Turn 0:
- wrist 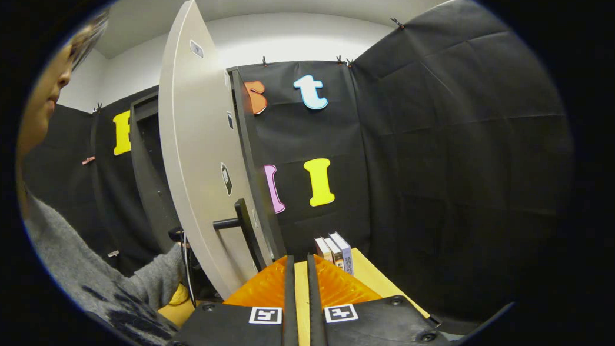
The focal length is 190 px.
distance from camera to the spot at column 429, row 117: 66.8 centimeters
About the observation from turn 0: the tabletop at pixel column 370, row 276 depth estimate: 65.9 centimeters
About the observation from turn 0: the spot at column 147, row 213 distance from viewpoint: 40.0 centimeters
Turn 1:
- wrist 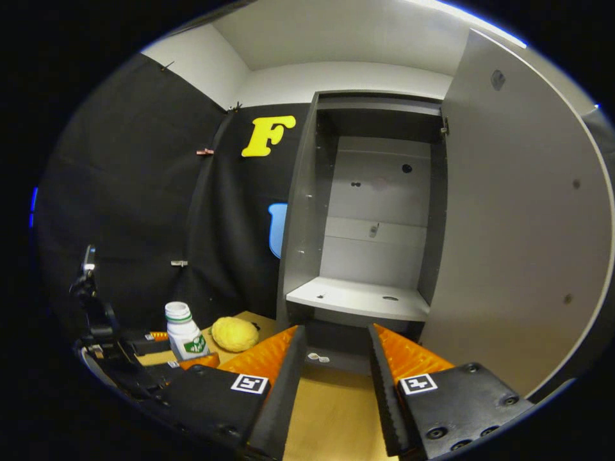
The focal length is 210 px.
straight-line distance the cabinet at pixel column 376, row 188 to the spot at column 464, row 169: 40.3 centimeters
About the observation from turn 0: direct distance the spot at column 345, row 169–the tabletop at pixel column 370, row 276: 68.2 centimeters
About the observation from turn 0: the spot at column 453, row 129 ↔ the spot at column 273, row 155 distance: 88.7 centimeters
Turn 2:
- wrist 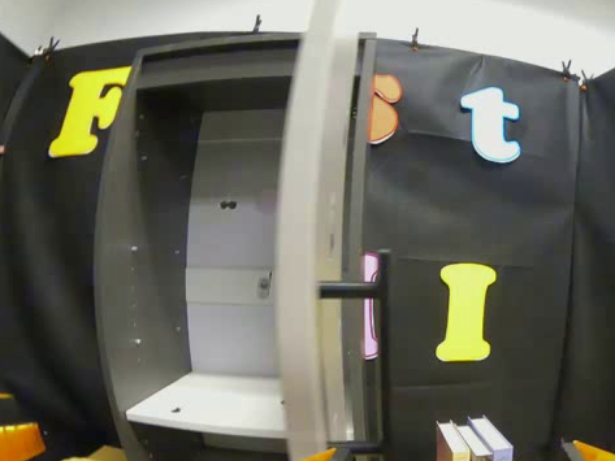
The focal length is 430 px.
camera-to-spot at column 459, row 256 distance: 102.7 centimeters
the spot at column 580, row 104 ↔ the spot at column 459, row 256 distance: 70.7 centimeters
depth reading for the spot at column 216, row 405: 62.2 centimeters
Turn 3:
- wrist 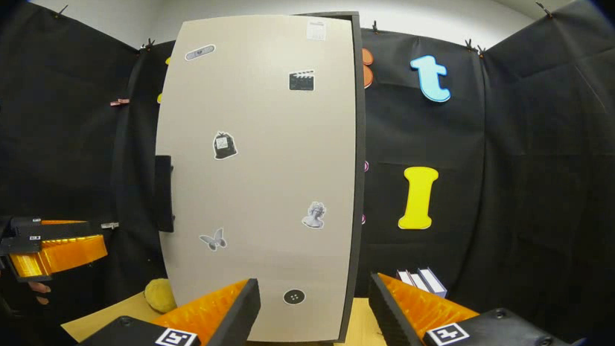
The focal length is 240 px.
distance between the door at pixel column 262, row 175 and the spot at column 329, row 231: 14.4 centimeters
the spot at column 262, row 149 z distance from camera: 35.2 centimeters
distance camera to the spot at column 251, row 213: 35.0 centimeters
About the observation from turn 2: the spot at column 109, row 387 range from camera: 53.0 centimeters
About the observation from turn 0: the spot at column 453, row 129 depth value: 57.5 centimeters
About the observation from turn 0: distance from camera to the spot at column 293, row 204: 103.9 centimeters
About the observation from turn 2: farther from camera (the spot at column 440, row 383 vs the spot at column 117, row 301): The spot at column 440, row 383
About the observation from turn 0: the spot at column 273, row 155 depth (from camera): 100.2 centimeters
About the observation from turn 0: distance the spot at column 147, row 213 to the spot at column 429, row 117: 112.9 centimeters
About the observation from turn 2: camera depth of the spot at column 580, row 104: 105.7 centimeters
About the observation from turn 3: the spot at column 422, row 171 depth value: 90.7 centimeters
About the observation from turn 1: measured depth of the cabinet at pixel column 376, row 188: 66.7 centimeters
